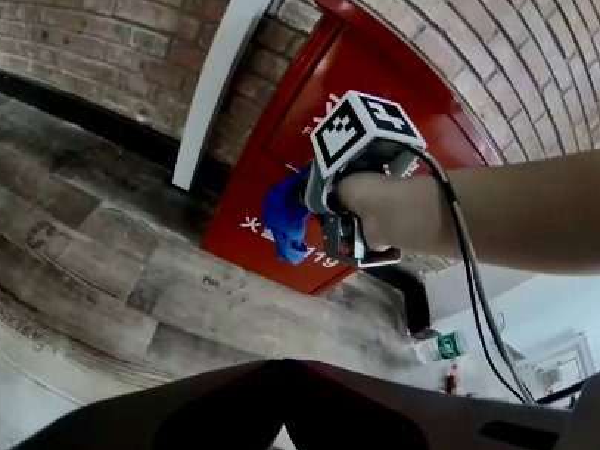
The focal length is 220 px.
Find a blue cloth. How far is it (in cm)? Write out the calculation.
Pixel: (286, 214)
Opposite edges: (285, 180), (285, 260)
Span in the image = 260 - 180 = 80 px
Physical span ≈ 12.4 cm
Depth = focal length × physical span / span in the image = 220 × 12.4 / 80 = 34.1 cm
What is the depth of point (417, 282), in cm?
86.6
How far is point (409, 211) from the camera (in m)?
0.162
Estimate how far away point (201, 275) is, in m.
0.512
